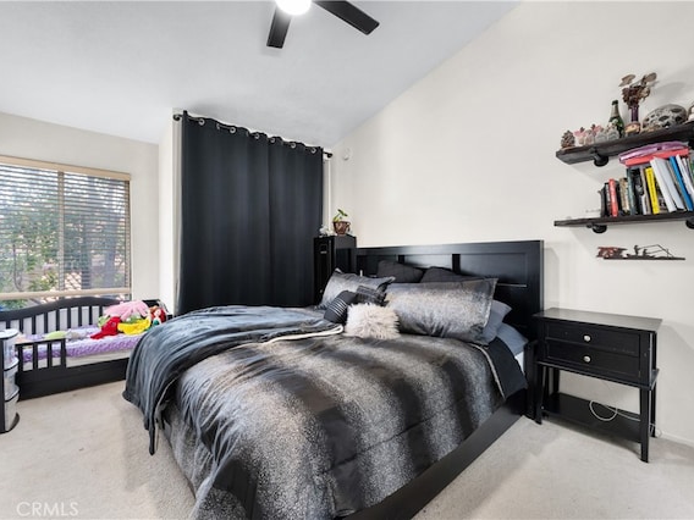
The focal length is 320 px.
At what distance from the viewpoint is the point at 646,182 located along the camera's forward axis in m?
1.78

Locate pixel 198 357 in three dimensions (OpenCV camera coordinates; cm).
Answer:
(-75, 49, 159)

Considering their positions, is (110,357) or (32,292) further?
(32,292)

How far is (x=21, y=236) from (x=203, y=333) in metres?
3.19

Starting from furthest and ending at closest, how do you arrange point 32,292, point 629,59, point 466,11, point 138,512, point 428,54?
1. point 32,292
2. point 428,54
3. point 466,11
4. point 629,59
5. point 138,512

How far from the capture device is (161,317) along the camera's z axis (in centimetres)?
348

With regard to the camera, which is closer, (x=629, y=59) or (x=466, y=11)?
(x=629, y=59)

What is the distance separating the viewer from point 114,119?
3491 mm

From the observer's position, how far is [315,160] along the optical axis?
14.3 ft

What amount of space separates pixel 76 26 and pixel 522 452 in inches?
157

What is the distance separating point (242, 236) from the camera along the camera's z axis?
372cm

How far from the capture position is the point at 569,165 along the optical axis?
217 cm

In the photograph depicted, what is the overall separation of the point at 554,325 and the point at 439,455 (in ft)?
3.84

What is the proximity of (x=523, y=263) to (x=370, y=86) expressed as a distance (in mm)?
2193

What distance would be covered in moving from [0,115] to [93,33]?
6.73 ft

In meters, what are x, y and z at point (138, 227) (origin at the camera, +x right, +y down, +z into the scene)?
(-2.69, -0.42, 4.06)

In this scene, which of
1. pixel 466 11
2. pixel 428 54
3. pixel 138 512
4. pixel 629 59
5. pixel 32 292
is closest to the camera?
pixel 138 512

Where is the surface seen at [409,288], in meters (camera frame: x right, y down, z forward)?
(0.45, 0.21, 2.29)

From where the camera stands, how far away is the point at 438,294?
211cm

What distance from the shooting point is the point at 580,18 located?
2.11 metres

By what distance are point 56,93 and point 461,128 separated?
3790 mm

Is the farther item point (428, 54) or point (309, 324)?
point (428, 54)

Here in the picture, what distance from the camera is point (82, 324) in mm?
3591
